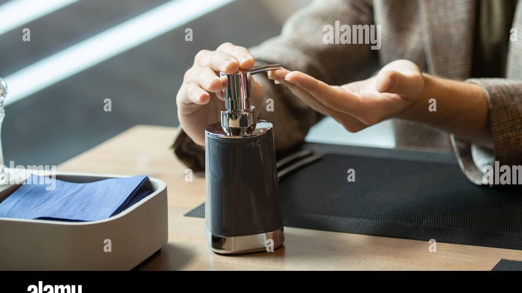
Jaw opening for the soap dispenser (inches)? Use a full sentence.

Side to side, the width of the soap dispenser is about 2.6 inches.

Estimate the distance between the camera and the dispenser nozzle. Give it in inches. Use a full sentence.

The photo places the dispenser nozzle at a depth of 41.5 inches.

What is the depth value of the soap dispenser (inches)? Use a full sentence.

The distance from the camera to the soap dispenser is 41.3 inches.

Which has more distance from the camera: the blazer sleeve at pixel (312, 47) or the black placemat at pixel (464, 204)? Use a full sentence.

From the camera's viewpoint, the farther of the black placemat at pixel (464, 204) and the blazer sleeve at pixel (312, 47) is the blazer sleeve.

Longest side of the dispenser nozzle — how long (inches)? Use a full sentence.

The actual length of the dispenser nozzle is close to 2.5 inches.

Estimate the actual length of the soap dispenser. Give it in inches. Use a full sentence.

Along its longest axis, the soap dispenser measures 6.6 inches.

